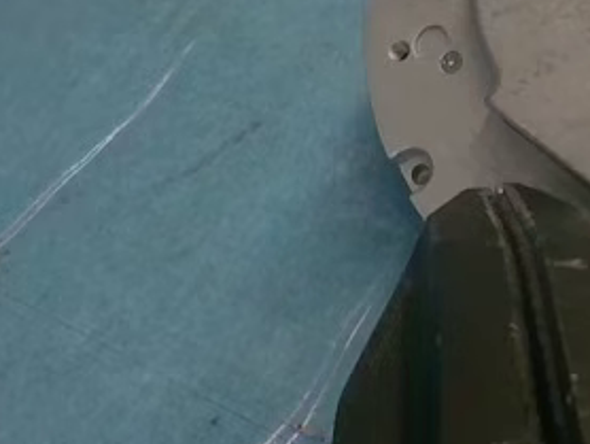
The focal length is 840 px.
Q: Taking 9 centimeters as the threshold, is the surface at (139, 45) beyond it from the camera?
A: yep
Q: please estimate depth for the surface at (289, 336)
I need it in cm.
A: 13.0 centimeters
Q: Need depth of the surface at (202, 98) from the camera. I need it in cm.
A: 15.5 centimeters
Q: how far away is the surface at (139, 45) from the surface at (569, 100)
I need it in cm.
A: 9.4 centimeters
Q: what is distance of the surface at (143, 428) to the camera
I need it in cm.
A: 12.9 centimeters
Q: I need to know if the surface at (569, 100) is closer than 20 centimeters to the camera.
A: yep
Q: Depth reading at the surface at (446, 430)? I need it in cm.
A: 6.2 centimeters
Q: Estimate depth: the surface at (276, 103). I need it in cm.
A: 15.1 centimeters
